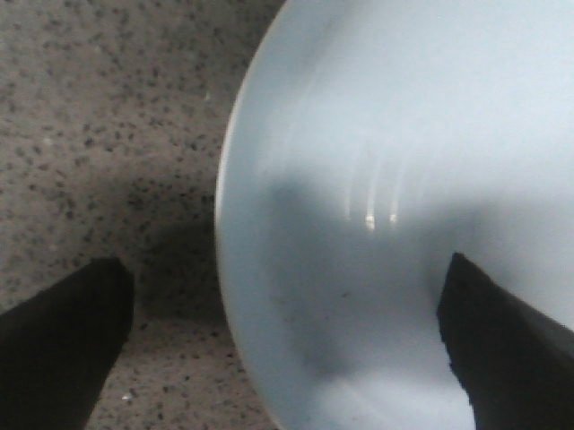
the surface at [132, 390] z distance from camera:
133 mm
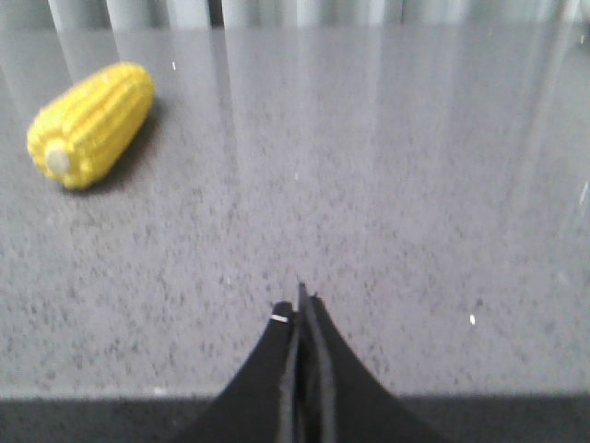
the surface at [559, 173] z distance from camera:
304 mm
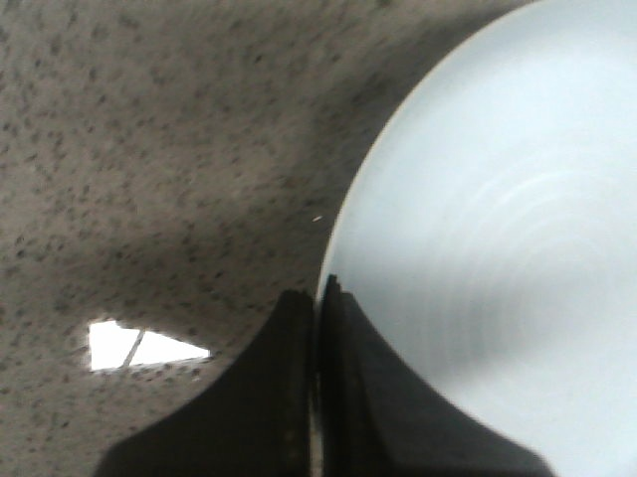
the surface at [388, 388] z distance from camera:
77 mm
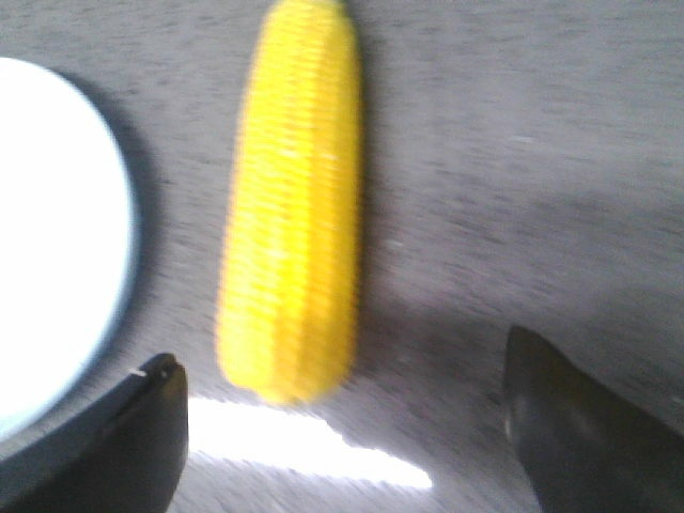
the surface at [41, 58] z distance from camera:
283 mm
